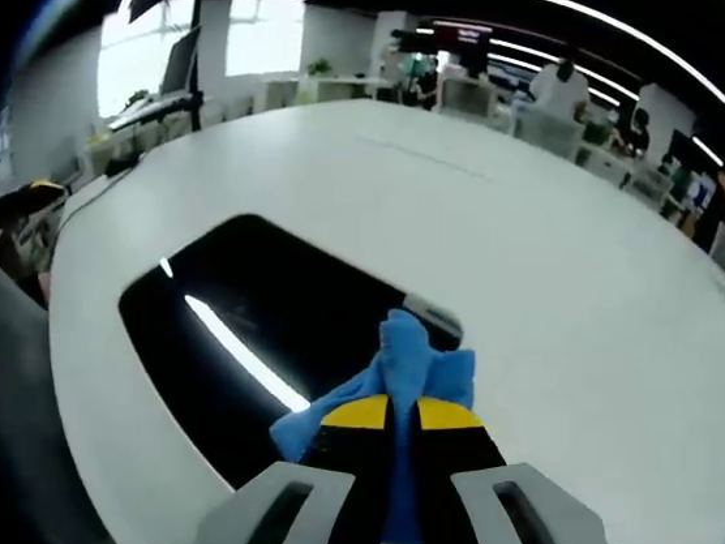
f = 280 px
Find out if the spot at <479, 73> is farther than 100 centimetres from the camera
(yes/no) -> yes
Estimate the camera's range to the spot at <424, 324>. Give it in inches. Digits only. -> 6.4
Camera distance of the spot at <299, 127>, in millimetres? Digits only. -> 564
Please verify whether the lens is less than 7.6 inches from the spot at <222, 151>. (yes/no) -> no
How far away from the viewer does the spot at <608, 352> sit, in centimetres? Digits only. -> 14.9
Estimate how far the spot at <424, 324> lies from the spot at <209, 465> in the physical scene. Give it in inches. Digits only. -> 5.7
